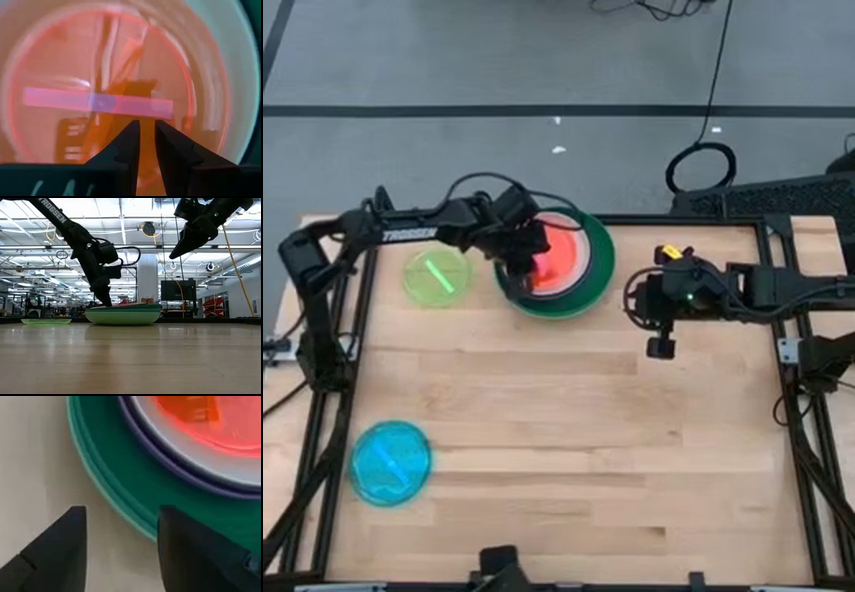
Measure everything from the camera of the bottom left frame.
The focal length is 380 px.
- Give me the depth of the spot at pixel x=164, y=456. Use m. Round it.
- About 0.28 m.
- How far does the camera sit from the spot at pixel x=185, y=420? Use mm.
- Estimated at 303 mm.
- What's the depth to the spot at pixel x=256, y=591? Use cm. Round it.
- That's 7 cm.
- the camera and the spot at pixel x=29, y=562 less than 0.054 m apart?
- no
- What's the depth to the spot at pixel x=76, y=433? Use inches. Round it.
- Somewhere near 11 in.
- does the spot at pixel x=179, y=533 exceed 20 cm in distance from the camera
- no
